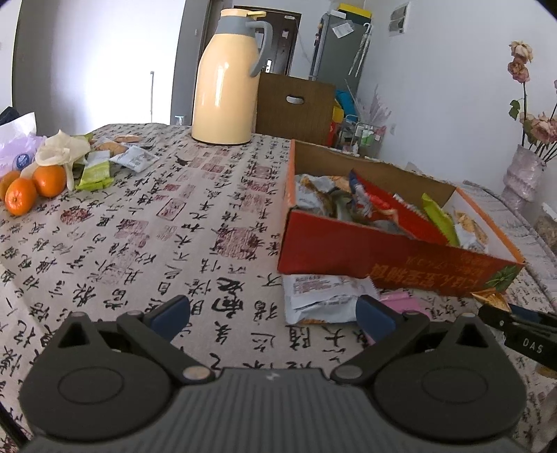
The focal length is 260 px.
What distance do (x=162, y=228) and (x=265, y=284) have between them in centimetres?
13.1

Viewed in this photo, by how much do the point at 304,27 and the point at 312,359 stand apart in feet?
16.432

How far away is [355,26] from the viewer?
217.2 centimetres

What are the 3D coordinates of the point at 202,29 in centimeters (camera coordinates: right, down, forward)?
(-92.0, -261.2, 248.6)

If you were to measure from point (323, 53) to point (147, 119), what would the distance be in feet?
6.887

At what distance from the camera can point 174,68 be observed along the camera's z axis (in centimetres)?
212.5

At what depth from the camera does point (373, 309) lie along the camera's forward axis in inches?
4.42

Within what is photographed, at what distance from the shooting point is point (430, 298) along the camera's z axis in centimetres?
24.8

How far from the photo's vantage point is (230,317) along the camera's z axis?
7.70 inches

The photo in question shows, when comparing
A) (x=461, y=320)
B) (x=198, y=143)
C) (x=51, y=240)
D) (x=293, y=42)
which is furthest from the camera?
(x=293, y=42)

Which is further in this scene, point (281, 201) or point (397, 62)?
point (397, 62)

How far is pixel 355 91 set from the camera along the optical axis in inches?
104.92

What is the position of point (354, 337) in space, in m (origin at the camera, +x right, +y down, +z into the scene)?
(0.067, 0.087, 0.197)

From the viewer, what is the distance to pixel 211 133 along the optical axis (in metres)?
0.516

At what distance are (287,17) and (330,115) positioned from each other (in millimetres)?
3938

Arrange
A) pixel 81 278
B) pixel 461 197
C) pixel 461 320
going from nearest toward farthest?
1. pixel 461 320
2. pixel 81 278
3. pixel 461 197

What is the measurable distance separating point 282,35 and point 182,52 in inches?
95.16

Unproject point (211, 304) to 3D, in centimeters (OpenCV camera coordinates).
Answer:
(-5.1, 5.8, 20.2)

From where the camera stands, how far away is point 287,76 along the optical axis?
40.81 inches

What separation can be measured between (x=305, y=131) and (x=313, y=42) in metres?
3.851

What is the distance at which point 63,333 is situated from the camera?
0.063 m

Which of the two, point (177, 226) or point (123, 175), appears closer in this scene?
point (177, 226)

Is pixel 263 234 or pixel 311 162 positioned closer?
pixel 263 234
